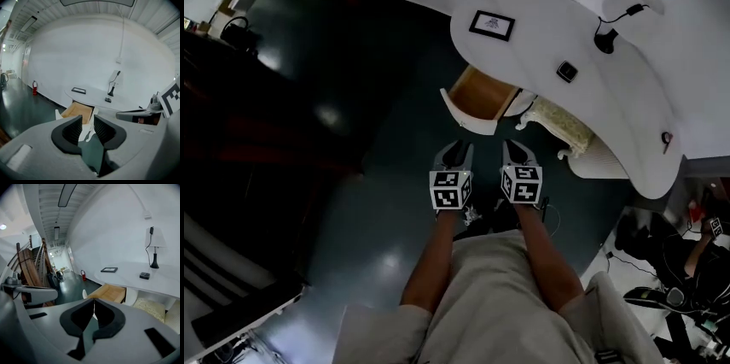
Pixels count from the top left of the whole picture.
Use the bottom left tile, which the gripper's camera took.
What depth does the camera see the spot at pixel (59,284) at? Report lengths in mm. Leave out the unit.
2477
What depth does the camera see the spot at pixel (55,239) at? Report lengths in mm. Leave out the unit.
2220
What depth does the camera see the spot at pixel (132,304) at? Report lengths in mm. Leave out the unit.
424
